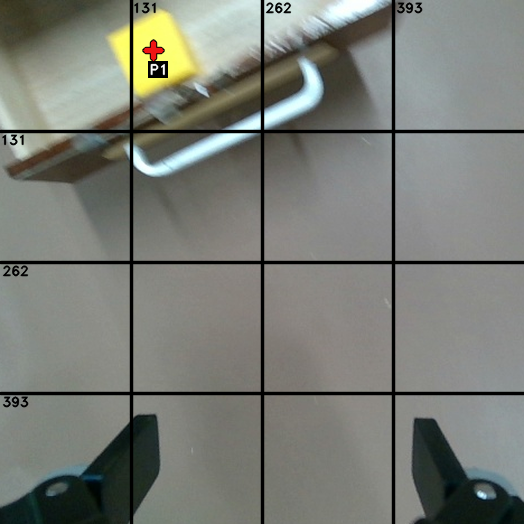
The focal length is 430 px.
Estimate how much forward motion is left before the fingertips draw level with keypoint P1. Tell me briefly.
19.1 cm ahead.
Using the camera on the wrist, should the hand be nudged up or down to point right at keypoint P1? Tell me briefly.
Up, as the camera sees it.
